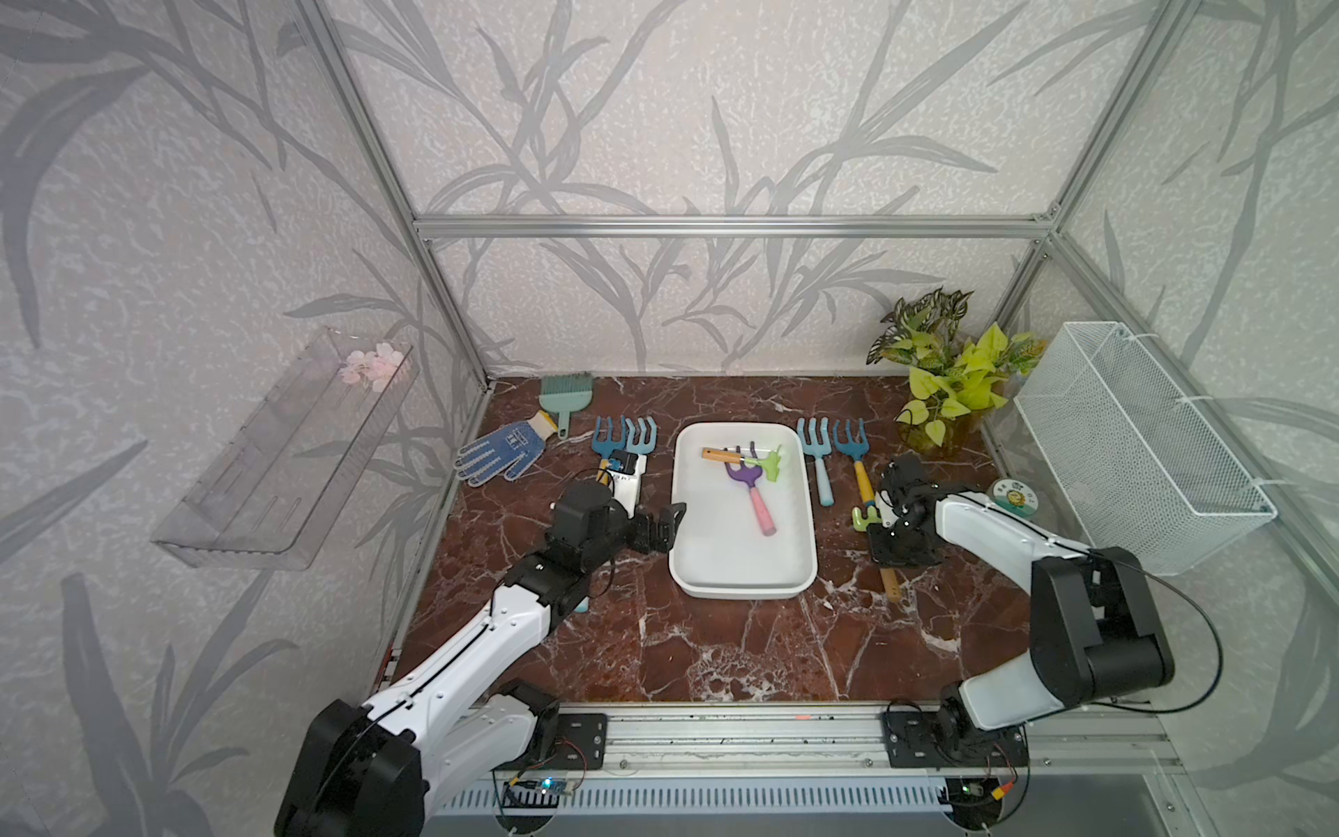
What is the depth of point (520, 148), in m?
0.876
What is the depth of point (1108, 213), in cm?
86.1
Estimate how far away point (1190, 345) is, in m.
0.726
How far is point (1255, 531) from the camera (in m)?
0.602
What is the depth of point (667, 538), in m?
0.724
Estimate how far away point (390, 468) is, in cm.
93.1
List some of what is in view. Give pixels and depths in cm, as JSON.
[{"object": "pink artificial flowers", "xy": [374, 367], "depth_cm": 78.2}, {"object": "white wire mesh basket", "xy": [1164, 499], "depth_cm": 61.4}, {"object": "potted green plant", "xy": [955, 378], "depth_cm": 90.8}, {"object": "blue dotted work glove", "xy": [511, 446], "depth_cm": 109.7}]
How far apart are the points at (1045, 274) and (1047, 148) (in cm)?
23.9
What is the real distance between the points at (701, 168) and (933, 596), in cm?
85.2
